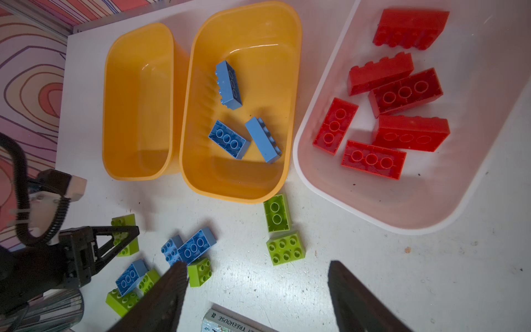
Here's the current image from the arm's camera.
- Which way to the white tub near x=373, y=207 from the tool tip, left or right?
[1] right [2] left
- 1
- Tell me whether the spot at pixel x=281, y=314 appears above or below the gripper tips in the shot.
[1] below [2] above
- 1
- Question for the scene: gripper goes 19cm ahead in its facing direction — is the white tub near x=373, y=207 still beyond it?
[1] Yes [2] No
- 2
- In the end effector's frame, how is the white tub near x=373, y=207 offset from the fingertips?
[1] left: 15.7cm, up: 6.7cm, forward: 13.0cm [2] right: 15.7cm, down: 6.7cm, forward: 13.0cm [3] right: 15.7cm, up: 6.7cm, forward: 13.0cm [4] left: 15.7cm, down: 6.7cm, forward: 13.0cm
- 2
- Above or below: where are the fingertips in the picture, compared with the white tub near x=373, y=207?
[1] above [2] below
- 2
